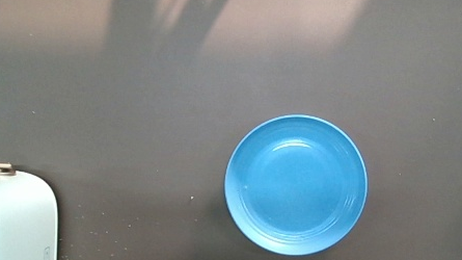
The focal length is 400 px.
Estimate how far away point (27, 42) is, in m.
0.564
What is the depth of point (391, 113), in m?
0.572
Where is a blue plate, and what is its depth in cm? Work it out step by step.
Pixel: (296, 174)
Endpoints: (224, 185), (367, 185)
Apparent size = 367 - 224 = 143 px
Physical size: about 19.9 cm
Depth = focal length * physical size / apparent size = 400 * 19.9 / 143 = 55.7 cm
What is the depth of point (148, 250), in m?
0.606
